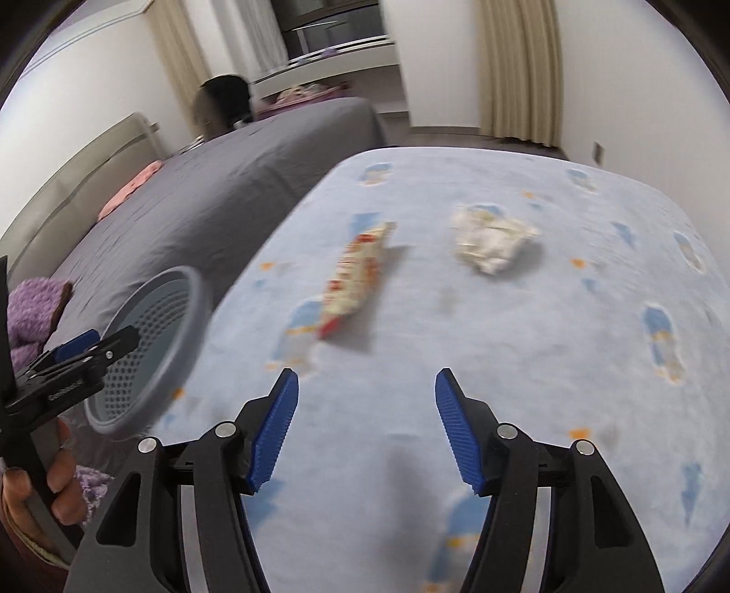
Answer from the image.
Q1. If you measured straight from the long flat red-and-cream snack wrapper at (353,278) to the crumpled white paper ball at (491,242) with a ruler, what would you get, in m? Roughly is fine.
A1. 0.12 meters.

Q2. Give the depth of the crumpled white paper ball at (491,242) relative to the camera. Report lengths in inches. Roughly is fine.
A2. 8 inches.

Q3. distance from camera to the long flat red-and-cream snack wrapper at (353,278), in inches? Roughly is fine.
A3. 9 inches.

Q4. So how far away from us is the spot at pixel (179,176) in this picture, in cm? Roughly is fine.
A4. 85 centimeters.

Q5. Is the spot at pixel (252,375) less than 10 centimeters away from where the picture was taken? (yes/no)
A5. No.

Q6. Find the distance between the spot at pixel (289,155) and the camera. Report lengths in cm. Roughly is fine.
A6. 67 centimeters.

